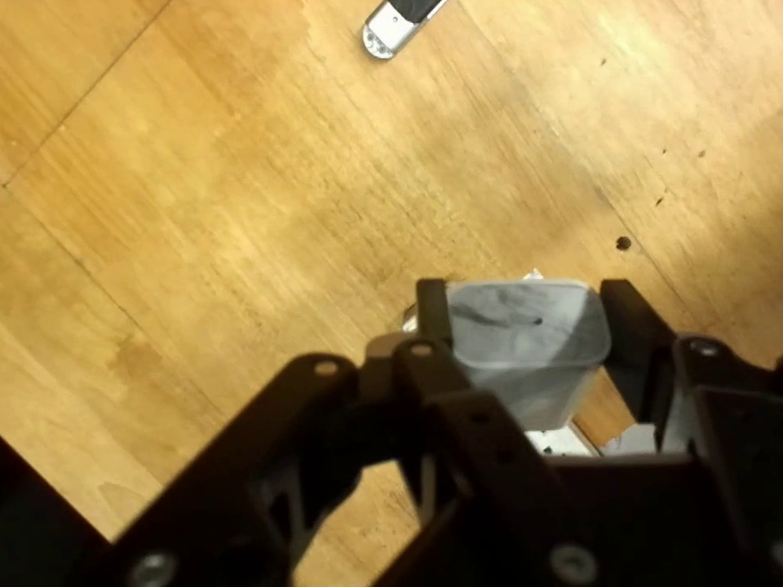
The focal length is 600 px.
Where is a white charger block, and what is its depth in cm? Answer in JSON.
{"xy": [528, 324], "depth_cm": 15.9}
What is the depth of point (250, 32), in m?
0.373
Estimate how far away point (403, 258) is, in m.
0.402
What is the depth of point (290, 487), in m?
0.097
